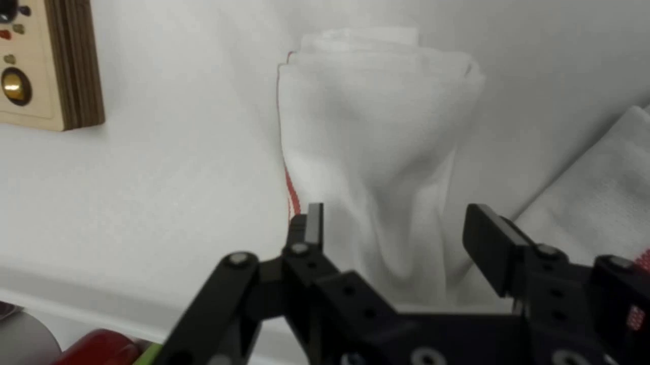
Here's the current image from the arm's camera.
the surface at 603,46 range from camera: 16.8 cm
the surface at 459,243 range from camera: 21.1 cm
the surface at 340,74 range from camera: 19.0 cm
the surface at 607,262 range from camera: 11.9 cm
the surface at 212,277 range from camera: 10.6 cm
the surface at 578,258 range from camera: 17.5 cm
